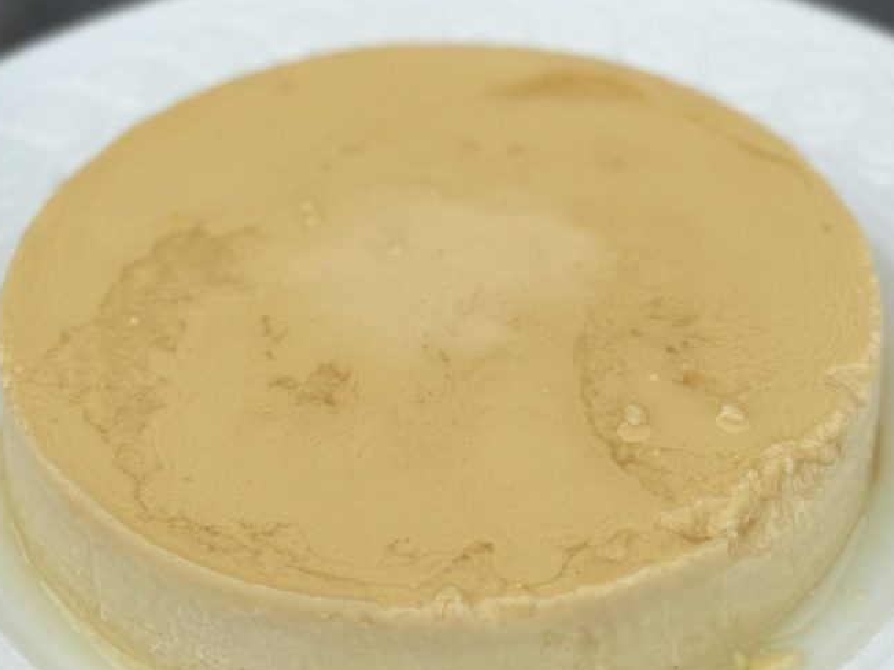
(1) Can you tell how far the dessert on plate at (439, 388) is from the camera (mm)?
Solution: 493mm.
